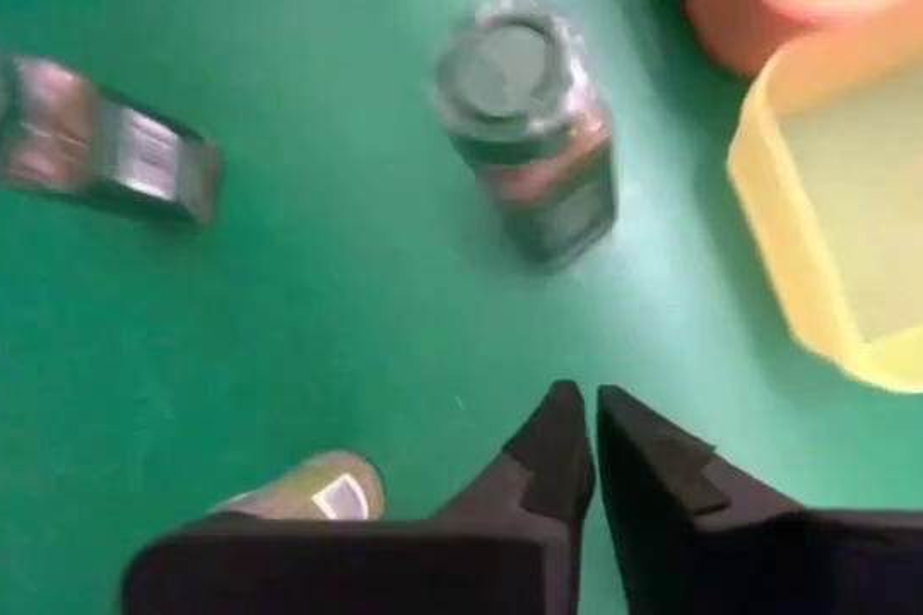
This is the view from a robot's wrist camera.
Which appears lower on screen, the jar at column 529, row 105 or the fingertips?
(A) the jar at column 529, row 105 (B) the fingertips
B

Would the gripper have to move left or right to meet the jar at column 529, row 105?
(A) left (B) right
A

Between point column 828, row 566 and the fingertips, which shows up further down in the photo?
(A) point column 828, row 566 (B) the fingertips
A

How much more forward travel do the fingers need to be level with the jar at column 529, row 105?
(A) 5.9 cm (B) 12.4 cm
A

